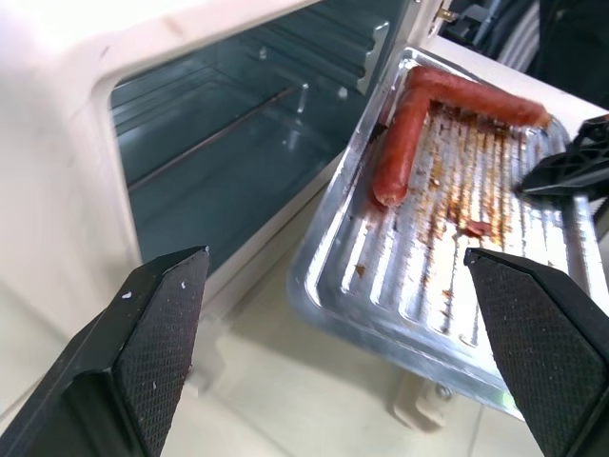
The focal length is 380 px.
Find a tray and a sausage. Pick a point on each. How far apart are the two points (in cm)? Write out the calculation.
Tray: pixel (379, 278), depth ≈ 16.7 cm
Sausage: pixel (392, 173), depth ≈ 19.0 cm
Difference across the image ≈ 5.1 cm
Depth difference = 19.0 - 16.7 = 2.3 cm
Total distance = √(difference across the image² + depth difference²) = √(5.1² + 2.3²) = 5.6 cm
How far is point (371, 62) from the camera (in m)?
0.291
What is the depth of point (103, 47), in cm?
7.4
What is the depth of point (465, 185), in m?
0.223
